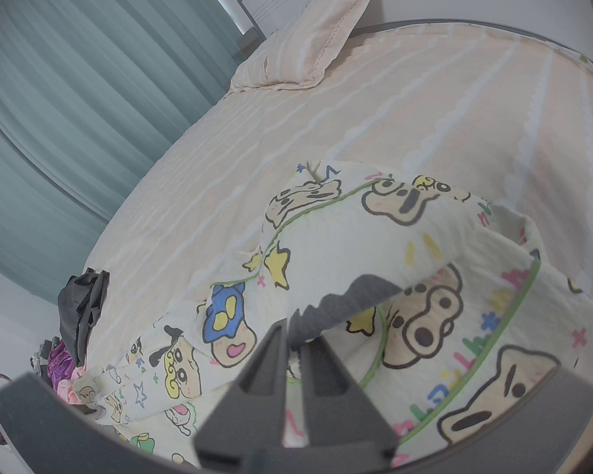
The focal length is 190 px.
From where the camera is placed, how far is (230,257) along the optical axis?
0.596 ft

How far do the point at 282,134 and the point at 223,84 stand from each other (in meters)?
1.384

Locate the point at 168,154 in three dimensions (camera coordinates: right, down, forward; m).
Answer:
(-0.663, -0.422, 0.805)

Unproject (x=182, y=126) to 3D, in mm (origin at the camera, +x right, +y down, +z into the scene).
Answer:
(-818, -791, 1101)

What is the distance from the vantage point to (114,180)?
1.035m

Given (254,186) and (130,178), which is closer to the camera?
(254,186)

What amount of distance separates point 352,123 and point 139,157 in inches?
60.84

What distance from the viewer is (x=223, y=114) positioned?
0.564 metres

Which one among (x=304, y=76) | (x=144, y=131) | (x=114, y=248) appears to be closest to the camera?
(x=304, y=76)

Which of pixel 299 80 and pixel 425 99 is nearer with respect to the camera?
pixel 425 99

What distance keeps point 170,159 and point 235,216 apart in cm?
68.8

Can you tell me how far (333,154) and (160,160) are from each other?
1082mm

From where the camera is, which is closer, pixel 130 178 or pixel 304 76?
pixel 304 76

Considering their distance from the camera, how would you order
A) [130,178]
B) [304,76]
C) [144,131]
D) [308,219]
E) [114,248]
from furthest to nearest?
[130,178]
[144,131]
[114,248]
[304,76]
[308,219]

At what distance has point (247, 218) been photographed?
0.200 meters

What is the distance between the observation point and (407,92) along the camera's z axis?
0.182m

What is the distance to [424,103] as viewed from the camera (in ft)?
0.524

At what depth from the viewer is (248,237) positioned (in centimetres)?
18.6

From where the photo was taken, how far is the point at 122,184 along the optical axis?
1085 mm

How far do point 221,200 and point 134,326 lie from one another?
237 mm

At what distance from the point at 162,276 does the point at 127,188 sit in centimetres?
148.2

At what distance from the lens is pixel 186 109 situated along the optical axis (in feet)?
3.440

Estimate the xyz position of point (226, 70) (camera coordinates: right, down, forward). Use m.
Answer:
(-0.512, -1.222, 1.048)
